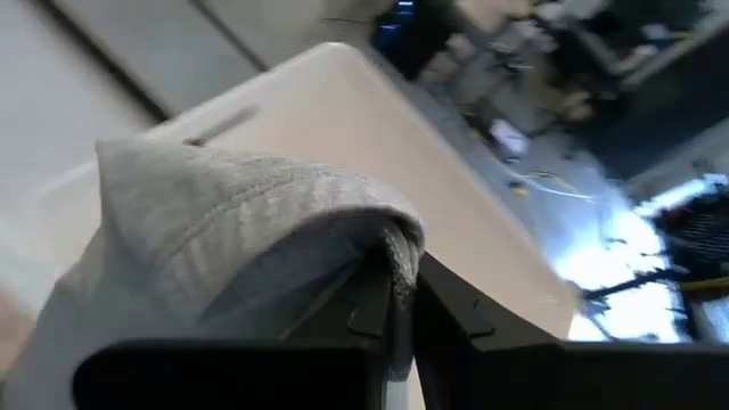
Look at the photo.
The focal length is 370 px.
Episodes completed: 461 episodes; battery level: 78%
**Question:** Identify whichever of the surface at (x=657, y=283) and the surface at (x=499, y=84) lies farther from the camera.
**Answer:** the surface at (x=499, y=84)

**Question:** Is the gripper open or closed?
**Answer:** Closed on something

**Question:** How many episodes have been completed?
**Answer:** 461 episodes have been completed.

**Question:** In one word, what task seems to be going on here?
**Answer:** Lifting

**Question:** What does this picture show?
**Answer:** A black gripper holds a piece of grey fabric above a pale, round-cornered surface, with a blurry, cluttered room behind.

